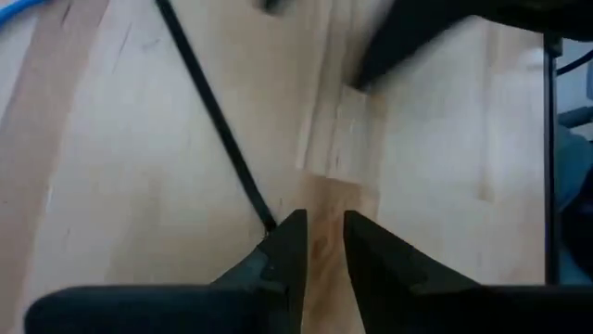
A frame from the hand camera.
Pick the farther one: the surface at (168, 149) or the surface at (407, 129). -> The surface at (407, 129).
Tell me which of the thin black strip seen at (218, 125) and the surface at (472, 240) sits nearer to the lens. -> The thin black strip seen at (218, 125).
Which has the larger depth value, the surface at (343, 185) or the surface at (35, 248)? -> The surface at (343, 185).
